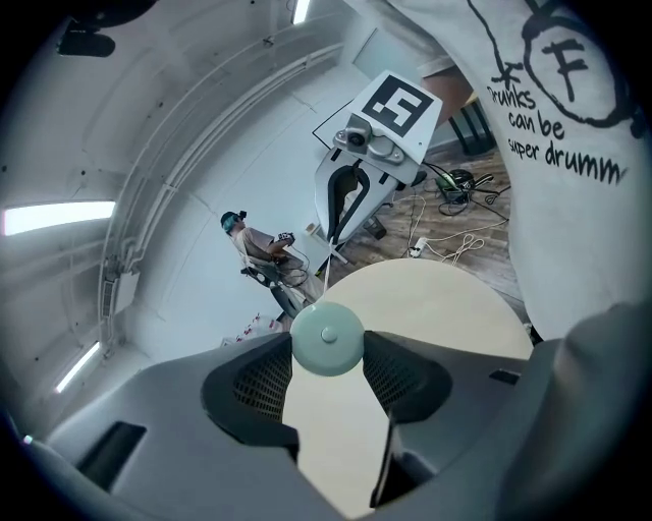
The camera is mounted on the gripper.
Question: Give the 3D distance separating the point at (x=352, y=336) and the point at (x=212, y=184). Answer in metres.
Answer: 3.06

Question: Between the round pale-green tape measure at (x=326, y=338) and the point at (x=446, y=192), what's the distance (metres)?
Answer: 2.10

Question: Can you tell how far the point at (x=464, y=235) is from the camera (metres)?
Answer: 1.13

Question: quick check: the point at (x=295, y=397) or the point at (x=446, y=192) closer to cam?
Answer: point at (x=295, y=397)

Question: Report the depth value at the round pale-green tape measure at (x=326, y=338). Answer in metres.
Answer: 0.08

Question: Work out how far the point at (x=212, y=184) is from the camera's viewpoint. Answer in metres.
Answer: 2.10

